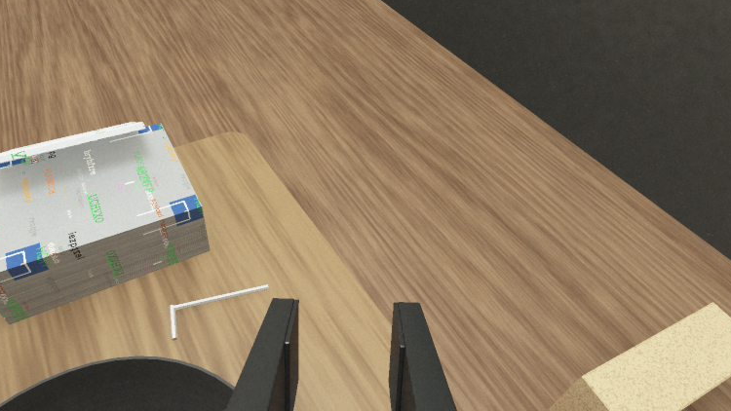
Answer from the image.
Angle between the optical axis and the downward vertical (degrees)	44
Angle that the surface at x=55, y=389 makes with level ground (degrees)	85
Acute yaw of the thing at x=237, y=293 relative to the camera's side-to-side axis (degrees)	20
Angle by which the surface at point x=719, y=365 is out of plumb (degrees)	90
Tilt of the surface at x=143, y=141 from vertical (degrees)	90
